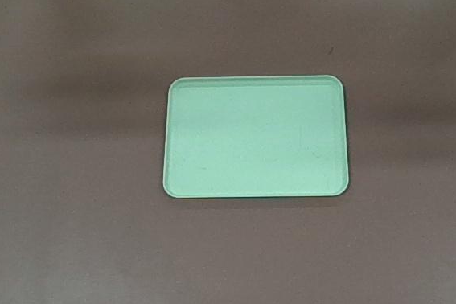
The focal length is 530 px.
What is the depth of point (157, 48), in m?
1.214
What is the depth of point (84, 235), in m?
1.069
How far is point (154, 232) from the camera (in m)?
1.069
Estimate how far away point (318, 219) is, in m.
1.068
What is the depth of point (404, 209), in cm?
107.3
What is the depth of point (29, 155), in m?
1.132
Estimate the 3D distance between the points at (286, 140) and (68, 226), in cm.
48.0
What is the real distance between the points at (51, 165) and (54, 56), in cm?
26.0
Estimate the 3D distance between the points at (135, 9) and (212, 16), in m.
0.186
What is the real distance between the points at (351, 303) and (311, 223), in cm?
16.8
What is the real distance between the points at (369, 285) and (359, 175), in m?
0.219
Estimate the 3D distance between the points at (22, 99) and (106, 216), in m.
0.341
